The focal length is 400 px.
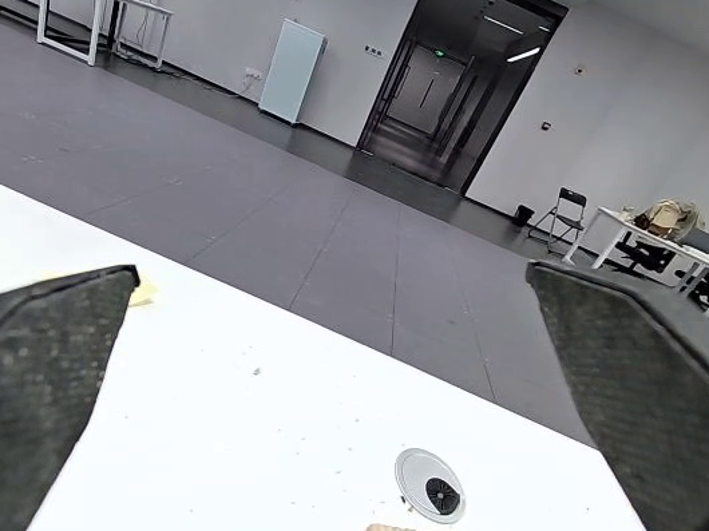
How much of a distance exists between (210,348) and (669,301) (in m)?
0.34

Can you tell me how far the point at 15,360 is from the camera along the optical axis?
66mm

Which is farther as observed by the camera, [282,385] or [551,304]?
[282,385]

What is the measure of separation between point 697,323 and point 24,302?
0.360 ft

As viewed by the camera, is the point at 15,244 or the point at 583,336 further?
the point at 15,244

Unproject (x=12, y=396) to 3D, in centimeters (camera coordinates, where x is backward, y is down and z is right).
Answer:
(-6.6, 2.1, -5.5)

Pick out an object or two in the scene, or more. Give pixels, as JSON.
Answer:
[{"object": "round grey cable port", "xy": [430, 486]}]

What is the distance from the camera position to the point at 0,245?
367 millimetres

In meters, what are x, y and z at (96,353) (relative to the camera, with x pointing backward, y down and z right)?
(-0.085, 0.018, -0.054)

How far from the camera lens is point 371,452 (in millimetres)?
325

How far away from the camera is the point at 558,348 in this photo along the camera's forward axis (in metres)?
0.09

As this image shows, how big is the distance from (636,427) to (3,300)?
0.357 ft

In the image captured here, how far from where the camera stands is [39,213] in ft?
1.41

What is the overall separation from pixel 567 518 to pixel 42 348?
0.42m

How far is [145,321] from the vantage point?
0.35 metres

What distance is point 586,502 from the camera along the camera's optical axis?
1.238 feet

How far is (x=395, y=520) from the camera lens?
0.930ft

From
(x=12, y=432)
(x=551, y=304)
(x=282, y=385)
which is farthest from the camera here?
(x=282, y=385)
